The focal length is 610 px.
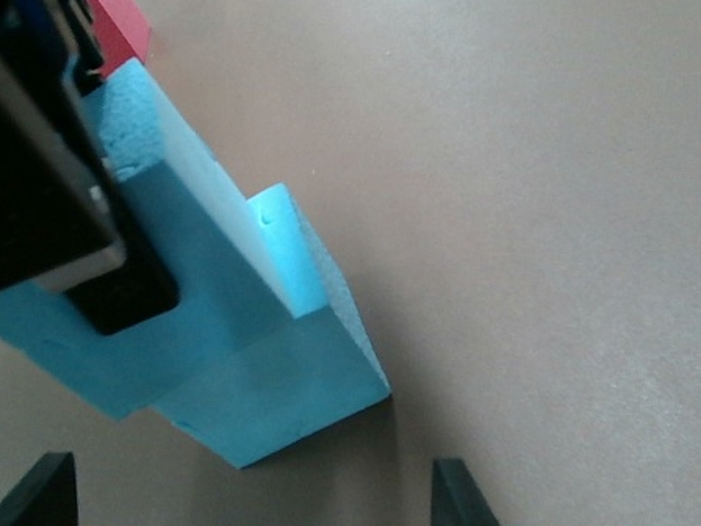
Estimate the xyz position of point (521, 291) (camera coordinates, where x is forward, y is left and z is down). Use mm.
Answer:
(219, -60, 10)

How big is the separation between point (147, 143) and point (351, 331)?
0.303 feet

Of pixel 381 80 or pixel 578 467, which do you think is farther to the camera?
pixel 381 80

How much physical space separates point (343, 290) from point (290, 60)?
0.196 m

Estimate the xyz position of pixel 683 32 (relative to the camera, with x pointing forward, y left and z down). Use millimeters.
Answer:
(265, -141, -98)

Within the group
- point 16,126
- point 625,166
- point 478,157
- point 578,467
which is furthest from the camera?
point 478,157

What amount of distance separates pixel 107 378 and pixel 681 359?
16.4cm

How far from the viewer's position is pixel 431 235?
0.811 ft

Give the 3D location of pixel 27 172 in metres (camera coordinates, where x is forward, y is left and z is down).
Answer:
(0.087, 0.049, -0.014)

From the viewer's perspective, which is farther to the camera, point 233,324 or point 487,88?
point 487,88

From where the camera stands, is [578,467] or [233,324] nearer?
[233,324]

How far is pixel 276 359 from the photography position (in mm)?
178

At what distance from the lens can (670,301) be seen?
0.199 m

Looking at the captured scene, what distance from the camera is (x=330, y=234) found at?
26.7 centimetres

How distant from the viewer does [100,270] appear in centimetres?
11.6

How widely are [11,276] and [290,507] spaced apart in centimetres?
13.2

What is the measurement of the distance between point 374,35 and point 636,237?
19.8 centimetres

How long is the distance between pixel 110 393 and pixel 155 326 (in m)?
0.026

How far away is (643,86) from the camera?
0.255 m

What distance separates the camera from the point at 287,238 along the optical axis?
0.622 ft

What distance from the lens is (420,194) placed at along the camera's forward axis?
0.263 m

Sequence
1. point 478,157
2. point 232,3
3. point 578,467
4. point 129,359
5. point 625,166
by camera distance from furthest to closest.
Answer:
point 232,3 > point 478,157 > point 625,166 > point 578,467 > point 129,359

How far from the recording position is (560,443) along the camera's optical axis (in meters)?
0.184
